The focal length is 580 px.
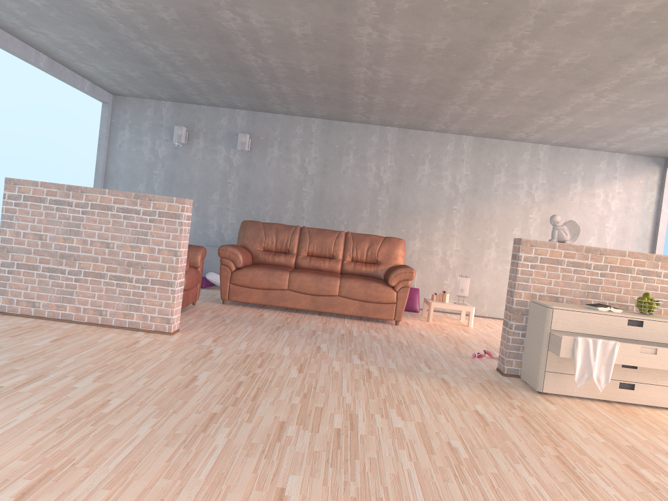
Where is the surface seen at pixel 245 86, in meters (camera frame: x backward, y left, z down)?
(-6.61, 1.01, -1.88)

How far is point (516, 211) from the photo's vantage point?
26.2 feet

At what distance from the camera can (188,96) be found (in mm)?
7572

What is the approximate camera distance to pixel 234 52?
5329 millimetres

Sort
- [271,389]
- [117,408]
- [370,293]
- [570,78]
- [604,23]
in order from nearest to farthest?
[117,408] → [271,389] → [604,23] → [570,78] → [370,293]

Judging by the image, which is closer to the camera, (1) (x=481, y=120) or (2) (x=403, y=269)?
(2) (x=403, y=269)

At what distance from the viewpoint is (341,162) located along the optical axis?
8023mm

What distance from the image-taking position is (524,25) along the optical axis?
12.8ft

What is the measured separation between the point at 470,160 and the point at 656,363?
4.71 meters

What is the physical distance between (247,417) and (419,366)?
193cm

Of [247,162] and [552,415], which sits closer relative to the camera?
[552,415]

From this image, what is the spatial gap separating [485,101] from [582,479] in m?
4.37

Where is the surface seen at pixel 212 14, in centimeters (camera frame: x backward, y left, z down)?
(-440, 93, -179)

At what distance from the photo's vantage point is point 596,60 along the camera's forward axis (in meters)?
4.42

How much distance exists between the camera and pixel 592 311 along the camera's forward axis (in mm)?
3920

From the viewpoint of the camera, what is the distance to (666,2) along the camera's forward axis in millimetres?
3328

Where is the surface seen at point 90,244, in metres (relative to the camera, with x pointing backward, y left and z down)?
(-4.45, 1.87, -0.04)

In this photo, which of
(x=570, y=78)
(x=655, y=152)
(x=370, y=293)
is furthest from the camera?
(x=655, y=152)

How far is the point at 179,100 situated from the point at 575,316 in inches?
235

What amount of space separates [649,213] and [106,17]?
711 centimetres

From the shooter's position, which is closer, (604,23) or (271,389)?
(271,389)

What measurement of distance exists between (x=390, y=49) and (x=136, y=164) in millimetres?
4683

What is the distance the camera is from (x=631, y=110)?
18.7 feet
